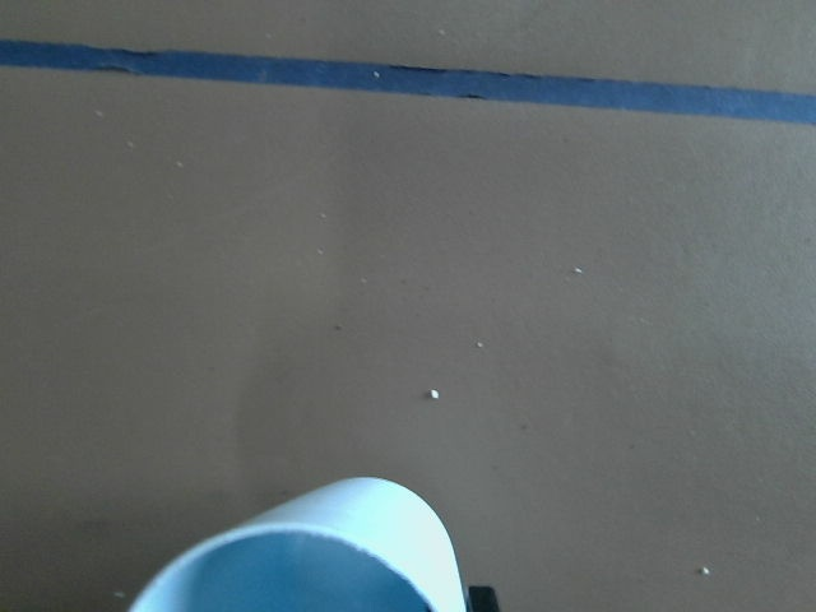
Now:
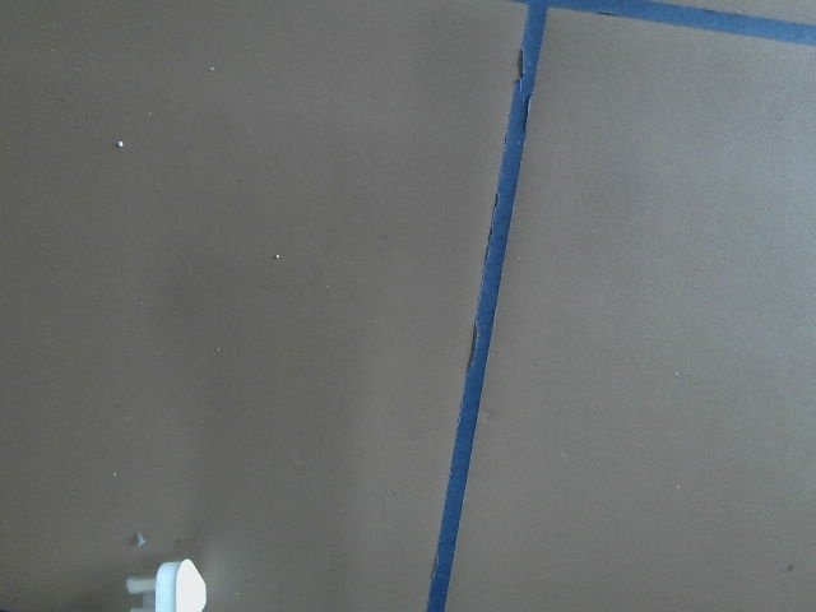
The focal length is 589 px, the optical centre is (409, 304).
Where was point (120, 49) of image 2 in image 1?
[430, 247]
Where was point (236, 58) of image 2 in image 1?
[617, 252]
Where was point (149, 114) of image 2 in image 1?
[479, 344]
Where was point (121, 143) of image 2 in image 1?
[435, 392]
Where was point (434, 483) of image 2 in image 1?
out of view
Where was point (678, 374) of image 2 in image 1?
out of view
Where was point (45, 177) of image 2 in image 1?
[311, 450]
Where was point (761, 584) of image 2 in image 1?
out of view
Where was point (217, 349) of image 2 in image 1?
out of view
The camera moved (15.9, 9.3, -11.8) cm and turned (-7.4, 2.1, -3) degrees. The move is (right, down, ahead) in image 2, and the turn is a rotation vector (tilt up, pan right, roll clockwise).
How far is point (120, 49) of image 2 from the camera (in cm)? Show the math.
In image 1: (430, 247)
Lens distortion: small
Corrected for the turn = (430, 247) rotated by (7.4, -2.1, 3) degrees = (414, 170)
Parallax in x = 414 - 120 = 294 px
Pixels from centre = 414 - 409 = 5 px
Depth = (focal length * move right - pixels from centre * move ahead) / parallax = (589 * 15.9 - 5 * (-11.8)) / 294 = (9365.1 - (-59)) / 294 = 9424.1 / 294 = 32.1 cm
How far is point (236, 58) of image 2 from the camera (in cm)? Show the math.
In image 1: (617, 252)
Lens distortion: small
Corrected for the turn = (617, 252) rotated by (7.4, -2.1, 3) degrees = (601, 186)
Parallax in x = 601 - 236 = 365 px
Pixels from centre = 601 - 409 = 192 px
Depth = (focal length * move right - pixels from centre * move ahead) / parallax = (589 * 15.9 - 192 * (-11.8)) / 365 = (9365.1 - (-2265.6)) / 365 = 11630.7 / 365 = 31.9 cm
